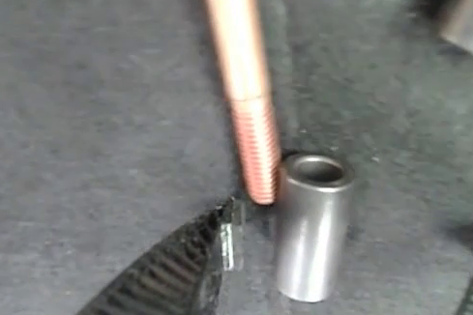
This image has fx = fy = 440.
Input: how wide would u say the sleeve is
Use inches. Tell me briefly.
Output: My estimate is 0.8 inches.
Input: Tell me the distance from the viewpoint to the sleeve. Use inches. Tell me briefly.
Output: I'd say 4.5 inches.
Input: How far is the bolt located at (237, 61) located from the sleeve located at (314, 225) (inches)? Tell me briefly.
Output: roughly 1.9 inches
